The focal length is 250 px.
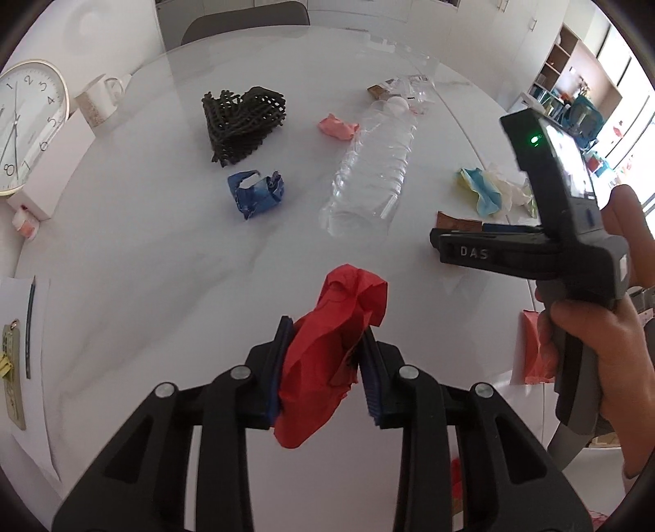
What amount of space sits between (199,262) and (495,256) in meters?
0.230

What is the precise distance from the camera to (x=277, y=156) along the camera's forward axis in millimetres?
266

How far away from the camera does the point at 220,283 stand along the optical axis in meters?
0.204

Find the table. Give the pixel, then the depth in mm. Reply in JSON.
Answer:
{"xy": [164, 253], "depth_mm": 210}

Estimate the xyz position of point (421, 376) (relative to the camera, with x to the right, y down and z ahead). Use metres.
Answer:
(0.032, 0.036, 0.072)

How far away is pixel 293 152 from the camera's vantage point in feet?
0.884

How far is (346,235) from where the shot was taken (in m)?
0.229

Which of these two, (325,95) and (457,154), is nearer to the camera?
(457,154)

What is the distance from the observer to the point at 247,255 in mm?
216

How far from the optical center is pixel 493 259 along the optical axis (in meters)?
0.125

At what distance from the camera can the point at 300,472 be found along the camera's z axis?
147 mm

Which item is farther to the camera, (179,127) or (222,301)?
(179,127)

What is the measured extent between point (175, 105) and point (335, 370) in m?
0.473

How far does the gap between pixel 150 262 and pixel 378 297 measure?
0.715 feet

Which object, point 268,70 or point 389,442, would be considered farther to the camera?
point 268,70

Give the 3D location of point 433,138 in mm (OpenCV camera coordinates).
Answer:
(160, -185, 306)

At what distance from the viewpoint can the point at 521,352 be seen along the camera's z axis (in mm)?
193

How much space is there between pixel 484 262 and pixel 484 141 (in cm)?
33.5
